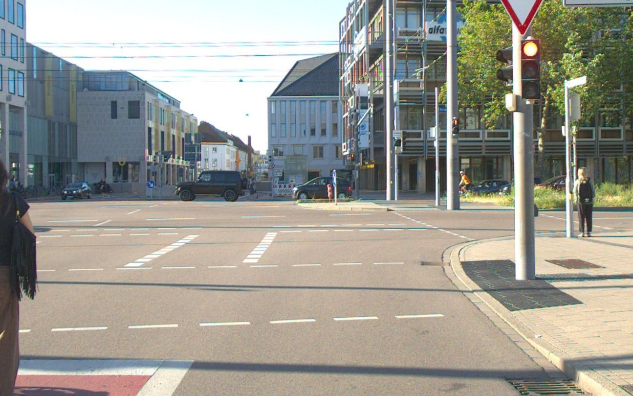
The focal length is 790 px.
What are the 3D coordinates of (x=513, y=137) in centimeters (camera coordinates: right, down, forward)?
(1664, -485, 6590)

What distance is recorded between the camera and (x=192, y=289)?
1033 cm

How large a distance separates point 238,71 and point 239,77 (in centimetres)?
278

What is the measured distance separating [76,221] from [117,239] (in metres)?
6.93

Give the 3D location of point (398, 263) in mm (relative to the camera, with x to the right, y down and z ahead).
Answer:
(1394, 1050, 13344)

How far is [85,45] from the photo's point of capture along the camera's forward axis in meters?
33.5

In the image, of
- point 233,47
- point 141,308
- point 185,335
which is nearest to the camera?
point 185,335

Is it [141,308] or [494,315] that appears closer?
[494,315]

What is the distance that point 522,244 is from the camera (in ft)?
52.8

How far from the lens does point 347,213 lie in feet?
89.7

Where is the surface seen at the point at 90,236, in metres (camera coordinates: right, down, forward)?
(-5.43, 0.87, 19.32)

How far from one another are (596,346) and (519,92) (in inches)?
2201

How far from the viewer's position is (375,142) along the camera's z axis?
7171cm

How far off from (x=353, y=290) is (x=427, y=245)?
6.38m

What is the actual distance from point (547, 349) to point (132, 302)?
4.93 metres

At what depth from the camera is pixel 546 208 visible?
93.8 feet

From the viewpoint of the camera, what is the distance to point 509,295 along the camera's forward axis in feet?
31.8

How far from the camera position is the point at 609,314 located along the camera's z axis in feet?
27.0

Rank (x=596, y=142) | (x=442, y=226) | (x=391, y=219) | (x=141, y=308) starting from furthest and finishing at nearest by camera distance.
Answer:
(x=596, y=142) > (x=391, y=219) > (x=442, y=226) > (x=141, y=308)

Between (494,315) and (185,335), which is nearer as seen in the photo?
(185,335)

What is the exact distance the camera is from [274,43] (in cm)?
3389

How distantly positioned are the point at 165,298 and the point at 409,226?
43.3 ft

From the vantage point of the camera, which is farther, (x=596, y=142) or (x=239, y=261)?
(x=596, y=142)
